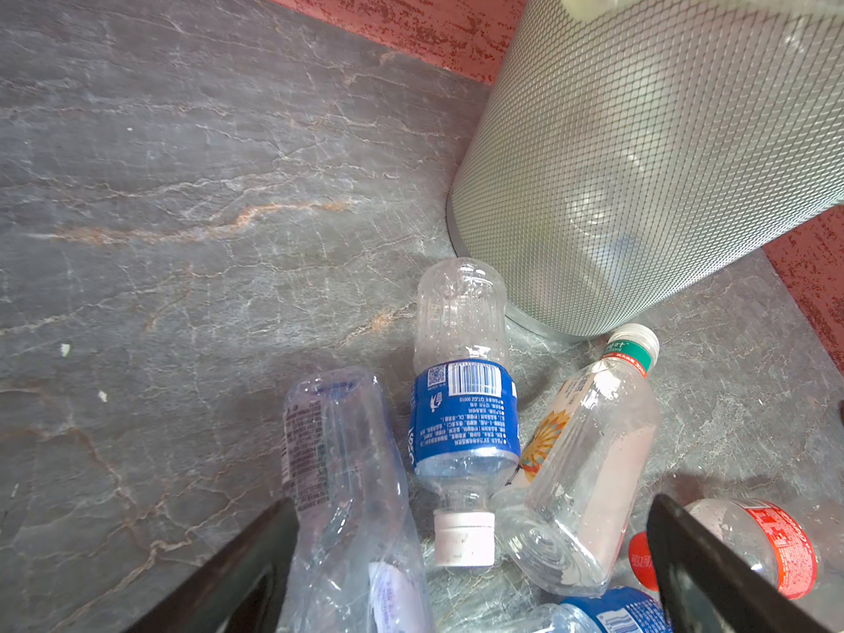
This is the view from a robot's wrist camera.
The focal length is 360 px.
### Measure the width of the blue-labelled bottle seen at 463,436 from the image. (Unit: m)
The blue-labelled bottle seen at 463,436 is roughly 0.058 m across.

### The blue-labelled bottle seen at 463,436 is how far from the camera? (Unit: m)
Measured from the camera, the blue-labelled bottle seen at 463,436 is 0.178 m away.

